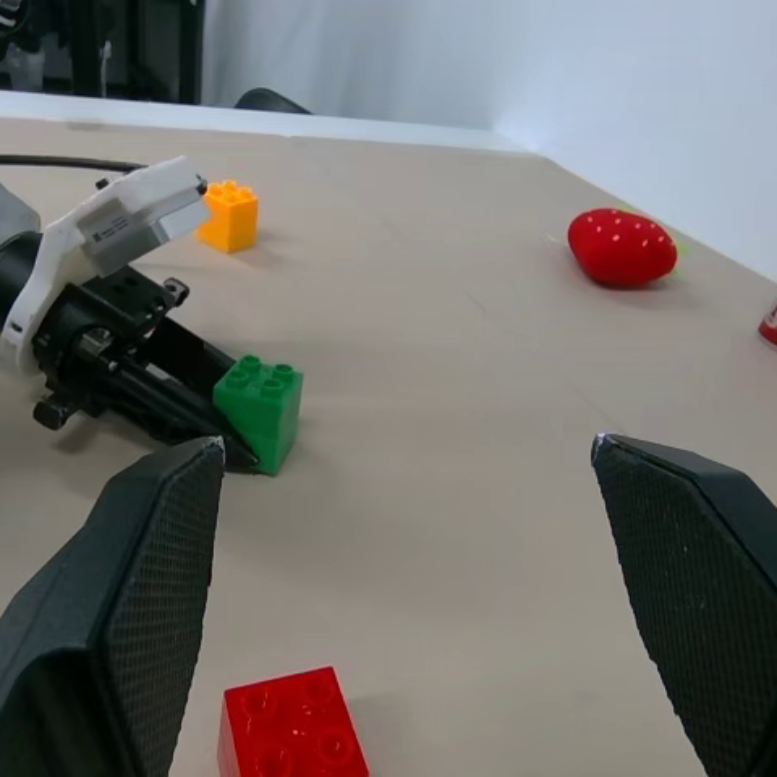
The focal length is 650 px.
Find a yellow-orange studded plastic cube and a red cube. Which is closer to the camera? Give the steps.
Yellow-orange studded plastic cube: at (232, 227), depth ~ 44.3 cm
Red cube: at (285, 727), depth ~ 15.7 cm
Compare the depths: 15.7 < 44.3
Answer: red cube
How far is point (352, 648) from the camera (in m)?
0.219
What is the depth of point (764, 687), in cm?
6.3
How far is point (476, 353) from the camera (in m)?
0.404
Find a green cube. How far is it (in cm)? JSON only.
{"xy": [256, 395], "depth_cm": 26.0}
